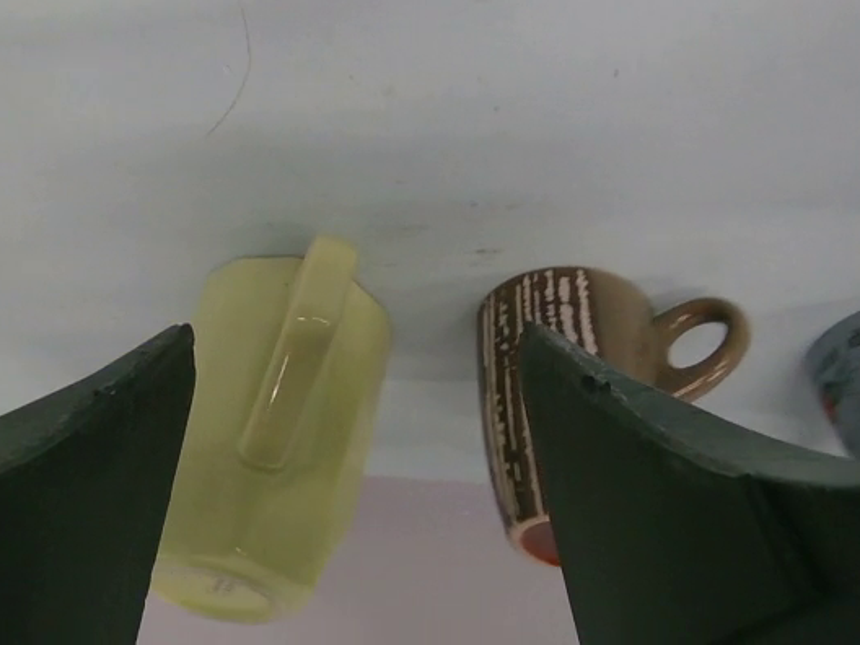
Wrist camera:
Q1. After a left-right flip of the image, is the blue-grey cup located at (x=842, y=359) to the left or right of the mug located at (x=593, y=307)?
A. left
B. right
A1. A

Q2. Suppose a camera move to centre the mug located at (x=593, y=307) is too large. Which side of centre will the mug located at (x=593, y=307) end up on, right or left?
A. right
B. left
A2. B

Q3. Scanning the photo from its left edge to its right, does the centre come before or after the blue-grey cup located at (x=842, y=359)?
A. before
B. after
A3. A

